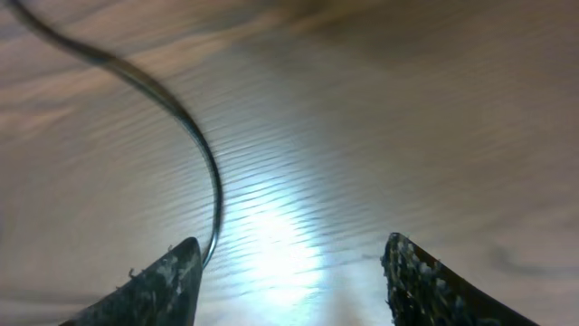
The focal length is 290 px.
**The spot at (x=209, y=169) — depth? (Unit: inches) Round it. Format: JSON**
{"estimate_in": 8}

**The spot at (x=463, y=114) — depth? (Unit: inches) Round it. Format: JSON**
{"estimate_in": 7}

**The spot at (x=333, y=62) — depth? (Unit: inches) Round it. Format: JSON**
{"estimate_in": 7}

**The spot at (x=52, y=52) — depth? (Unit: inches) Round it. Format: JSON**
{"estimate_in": 7}

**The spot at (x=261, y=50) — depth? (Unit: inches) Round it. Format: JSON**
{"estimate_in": 7}

